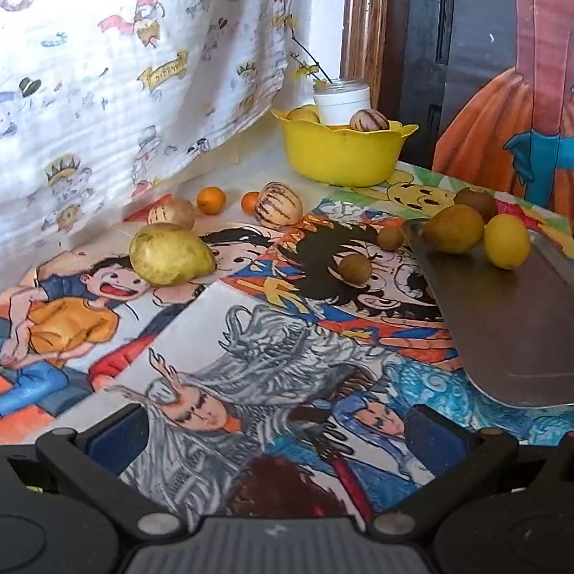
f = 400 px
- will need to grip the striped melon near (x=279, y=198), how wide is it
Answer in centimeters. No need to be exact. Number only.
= 5
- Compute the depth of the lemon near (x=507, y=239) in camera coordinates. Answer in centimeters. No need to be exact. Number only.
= 36
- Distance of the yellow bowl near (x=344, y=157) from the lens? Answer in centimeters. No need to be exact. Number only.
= 51
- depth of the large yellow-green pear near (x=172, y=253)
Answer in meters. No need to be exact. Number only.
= 0.30
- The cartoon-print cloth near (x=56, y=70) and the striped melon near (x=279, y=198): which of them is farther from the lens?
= striped melon
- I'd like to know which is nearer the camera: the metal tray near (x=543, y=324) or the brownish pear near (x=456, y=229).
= metal tray
